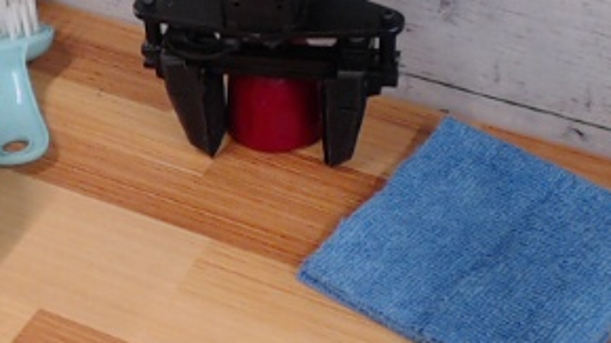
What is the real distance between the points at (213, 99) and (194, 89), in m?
0.025
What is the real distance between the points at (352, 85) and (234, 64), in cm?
4.9
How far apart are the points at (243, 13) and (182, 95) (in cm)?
4.8
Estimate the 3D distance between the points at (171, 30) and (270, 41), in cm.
4.5
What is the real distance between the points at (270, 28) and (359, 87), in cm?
4.0
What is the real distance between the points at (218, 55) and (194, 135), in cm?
3.8
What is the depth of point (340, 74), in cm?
47.9
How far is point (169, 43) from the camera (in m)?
0.498
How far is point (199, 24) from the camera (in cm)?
48.2
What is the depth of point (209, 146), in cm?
52.6
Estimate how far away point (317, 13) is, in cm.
47.9
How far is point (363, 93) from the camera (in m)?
0.482
